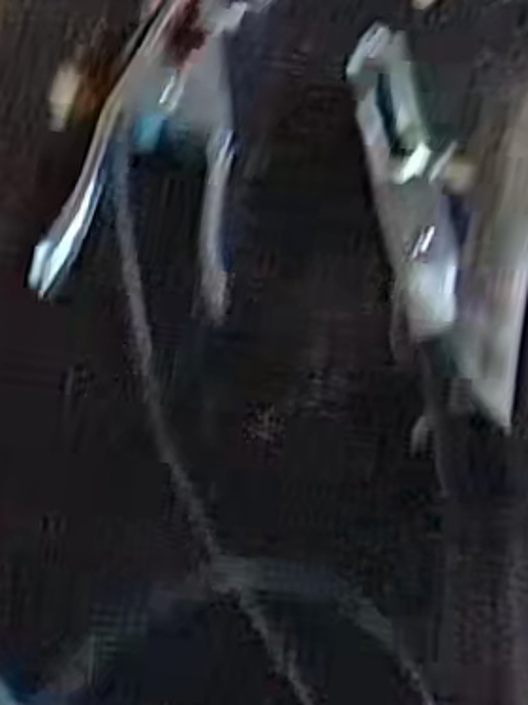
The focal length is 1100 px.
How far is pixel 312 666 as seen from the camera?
0.441m

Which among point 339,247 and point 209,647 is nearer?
point 209,647

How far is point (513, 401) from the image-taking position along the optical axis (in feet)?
1.143

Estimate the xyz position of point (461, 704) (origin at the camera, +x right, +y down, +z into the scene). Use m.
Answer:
(0.077, 0.137, 0.441)

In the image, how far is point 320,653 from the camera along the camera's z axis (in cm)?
44.3

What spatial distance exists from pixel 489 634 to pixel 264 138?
0.234 meters

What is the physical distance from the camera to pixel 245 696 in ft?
1.430

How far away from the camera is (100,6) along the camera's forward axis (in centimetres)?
53.6

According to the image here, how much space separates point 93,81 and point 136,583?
0.238m

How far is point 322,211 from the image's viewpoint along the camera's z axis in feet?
1.624

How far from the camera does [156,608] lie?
44.1 cm

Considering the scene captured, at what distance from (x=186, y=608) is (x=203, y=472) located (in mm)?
57

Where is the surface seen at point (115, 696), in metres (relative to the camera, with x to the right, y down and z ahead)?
(-0.058, 0.133, 0.429)

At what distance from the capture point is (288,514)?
0.462m

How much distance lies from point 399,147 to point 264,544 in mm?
172

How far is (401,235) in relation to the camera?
1.430 feet

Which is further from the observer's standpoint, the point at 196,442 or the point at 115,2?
the point at 115,2

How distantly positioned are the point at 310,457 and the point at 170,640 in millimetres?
95

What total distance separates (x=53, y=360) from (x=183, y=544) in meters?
0.124

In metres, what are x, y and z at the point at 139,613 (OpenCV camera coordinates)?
(-0.050, 0.104, 0.439)
